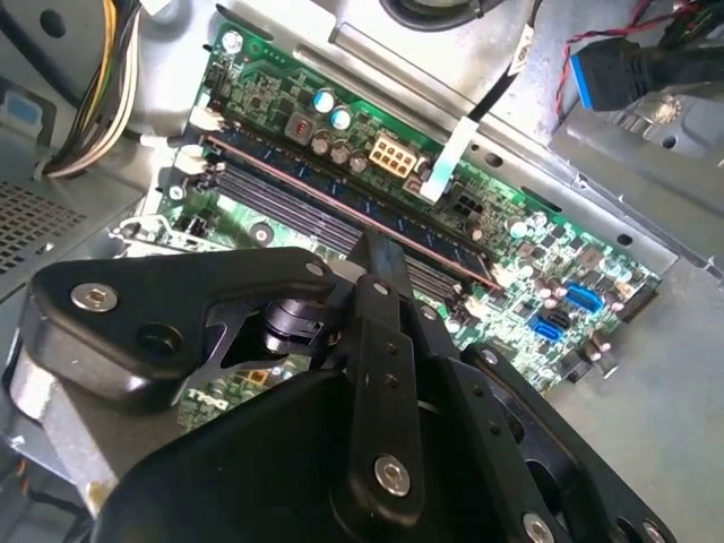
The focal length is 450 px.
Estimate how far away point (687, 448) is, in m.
0.191
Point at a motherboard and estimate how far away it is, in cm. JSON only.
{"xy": [308, 166], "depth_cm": 19.0}
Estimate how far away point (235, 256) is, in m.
0.100
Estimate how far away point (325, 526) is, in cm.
5.9
